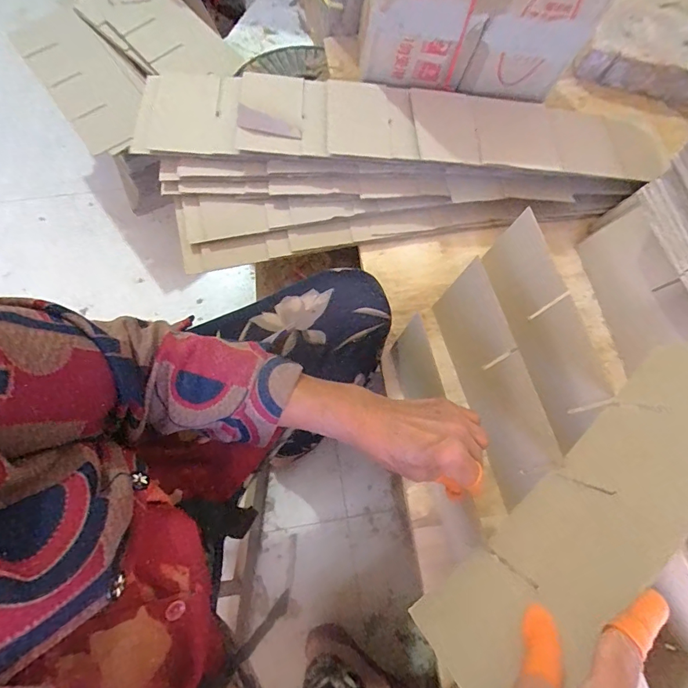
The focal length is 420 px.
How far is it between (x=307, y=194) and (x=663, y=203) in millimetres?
413

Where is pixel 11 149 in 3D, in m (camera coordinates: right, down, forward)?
(-0.764, -0.447, 0.971)

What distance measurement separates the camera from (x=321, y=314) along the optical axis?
17.44 inches

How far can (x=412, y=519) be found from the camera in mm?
474

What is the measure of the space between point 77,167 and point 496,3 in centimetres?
90.8

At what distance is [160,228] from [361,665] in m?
0.898

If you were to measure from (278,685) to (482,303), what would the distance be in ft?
2.217

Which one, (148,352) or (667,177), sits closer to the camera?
(148,352)

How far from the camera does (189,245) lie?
0.550 metres

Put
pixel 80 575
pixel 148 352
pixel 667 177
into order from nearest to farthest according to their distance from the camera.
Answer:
pixel 80 575
pixel 148 352
pixel 667 177

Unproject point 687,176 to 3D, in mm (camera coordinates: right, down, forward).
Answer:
(353, -173, 432)

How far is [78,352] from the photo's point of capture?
0.270 meters

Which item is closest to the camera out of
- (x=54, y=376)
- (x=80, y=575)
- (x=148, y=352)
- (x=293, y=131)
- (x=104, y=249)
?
(x=80, y=575)

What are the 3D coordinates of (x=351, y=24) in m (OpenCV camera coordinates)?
(0.012, -0.496, 0.652)

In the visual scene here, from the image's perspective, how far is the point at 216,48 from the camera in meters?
0.771

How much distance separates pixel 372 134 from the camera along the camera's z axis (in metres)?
0.549

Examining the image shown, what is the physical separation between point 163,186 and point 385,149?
0.292 metres

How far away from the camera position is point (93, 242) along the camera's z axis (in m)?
0.939

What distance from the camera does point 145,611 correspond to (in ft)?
0.899

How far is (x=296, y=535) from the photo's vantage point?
30.70 inches

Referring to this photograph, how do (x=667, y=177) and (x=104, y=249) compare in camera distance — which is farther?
(x=104, y=249)

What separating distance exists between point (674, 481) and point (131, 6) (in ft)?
3.404

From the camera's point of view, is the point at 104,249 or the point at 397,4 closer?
the point at 397,4
